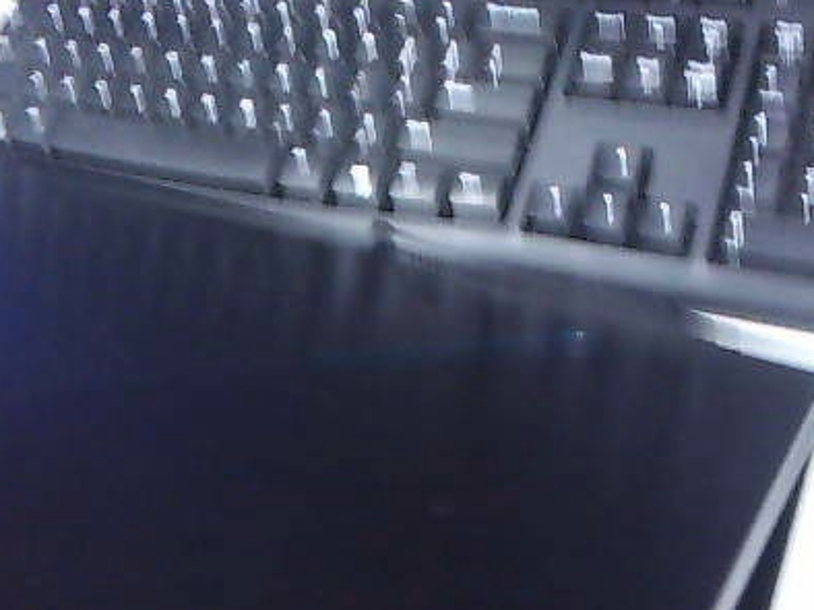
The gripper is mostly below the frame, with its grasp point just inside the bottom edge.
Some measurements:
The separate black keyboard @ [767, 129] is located 25.8 centimeters from the end effector's fingertips.
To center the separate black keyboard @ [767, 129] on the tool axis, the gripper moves 11.5 centimeters right and 5.0 centimeters down.
